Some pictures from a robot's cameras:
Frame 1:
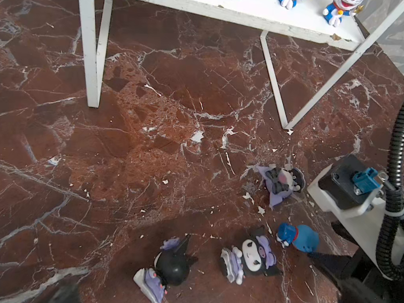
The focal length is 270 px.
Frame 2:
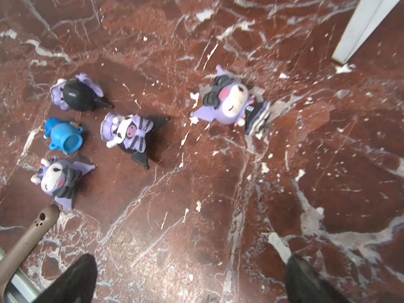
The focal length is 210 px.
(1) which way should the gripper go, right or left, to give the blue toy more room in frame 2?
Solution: right
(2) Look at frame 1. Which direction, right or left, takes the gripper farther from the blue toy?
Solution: left
